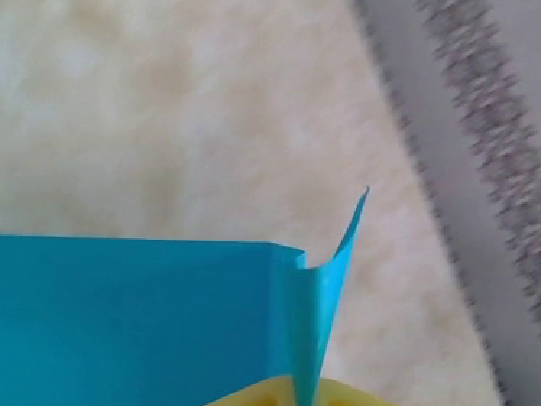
Depth of the spot at pixel (139, 149) from the viewer? Tell me briefly. -> About 32.8 cm from the camera.
Distance of the spot at pixel (213, 239) from the lens? Answer in a sentence. -> I'd say 35.2 cm.
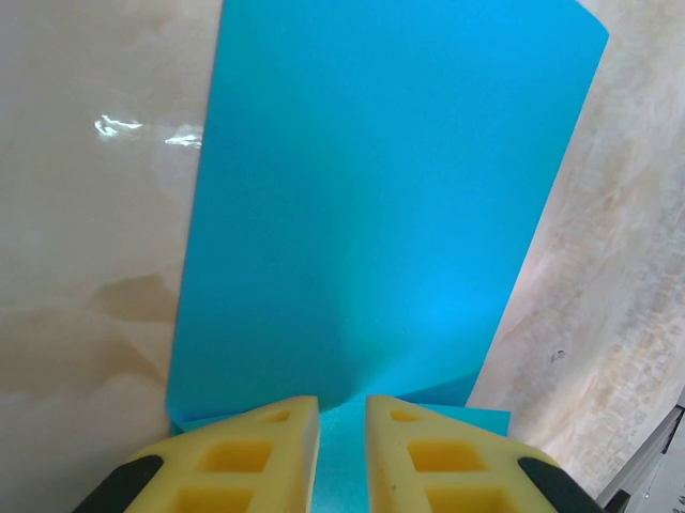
Depth of the spot at pixel (589, 402) from the viewer? Tell me briefly. -> About 24.7 cm from the camera.
Distance of the spot at pixel (390, 463) from the lens? Answer in a sentence. -> I'd say 6.3 cm.
